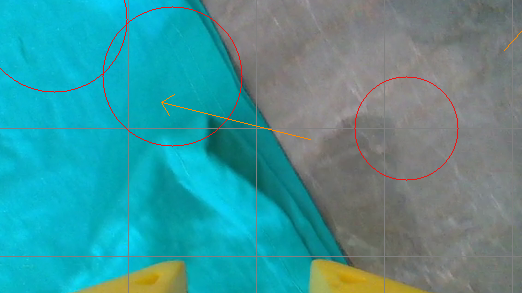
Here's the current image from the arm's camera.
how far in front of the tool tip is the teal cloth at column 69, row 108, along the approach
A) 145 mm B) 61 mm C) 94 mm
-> C
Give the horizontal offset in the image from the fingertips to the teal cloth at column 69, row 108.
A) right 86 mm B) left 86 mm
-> B
